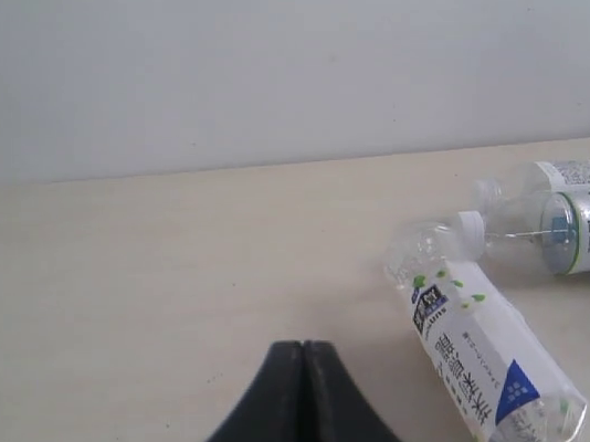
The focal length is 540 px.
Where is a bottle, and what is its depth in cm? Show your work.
Pixel: (520, 407)
Edge pixels: (456, 404), (538, 341)
Apparent span = √((538 - 456)² + (404 - 341)²) = 103 px
Actual span ≈ 6.2 cm
Depth = focal length · actual span / apparent span = 540 · 6.2 / 103 = 32.5 cm
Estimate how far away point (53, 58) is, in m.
0.58
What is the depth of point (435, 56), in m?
0.65
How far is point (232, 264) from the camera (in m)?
0.50
